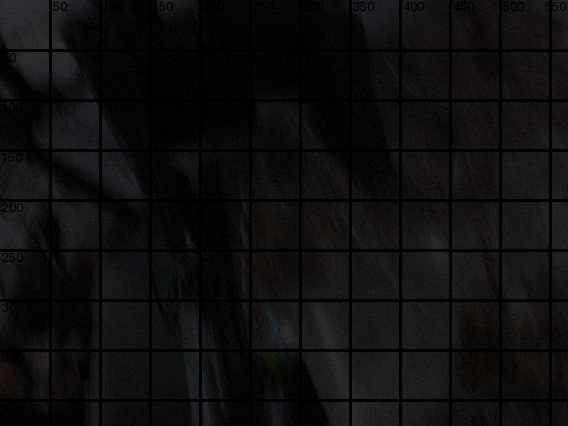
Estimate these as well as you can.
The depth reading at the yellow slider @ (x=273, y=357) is 8.9 cm.
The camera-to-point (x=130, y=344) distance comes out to 53.6 cm.
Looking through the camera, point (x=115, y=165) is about 39.7 cm away.
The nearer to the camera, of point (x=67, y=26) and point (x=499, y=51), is point (x=67, y=26).
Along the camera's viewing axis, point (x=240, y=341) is 38.6 cm out.
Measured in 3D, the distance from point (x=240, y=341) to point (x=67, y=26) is 40.4 cm.
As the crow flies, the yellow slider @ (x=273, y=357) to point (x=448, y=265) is 24.9 cm.
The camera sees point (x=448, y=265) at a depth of 26.7 cm.
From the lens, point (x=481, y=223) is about 27.1 cm away.
